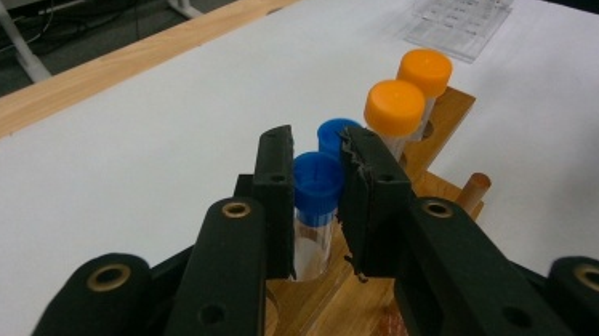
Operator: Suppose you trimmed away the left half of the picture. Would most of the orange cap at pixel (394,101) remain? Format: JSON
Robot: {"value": "yes"}
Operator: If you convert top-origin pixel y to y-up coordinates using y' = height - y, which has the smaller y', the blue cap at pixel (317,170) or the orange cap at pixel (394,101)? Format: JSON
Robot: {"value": "the blue cap"}
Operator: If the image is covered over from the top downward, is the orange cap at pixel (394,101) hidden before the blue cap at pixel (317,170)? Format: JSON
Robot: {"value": "yes"}
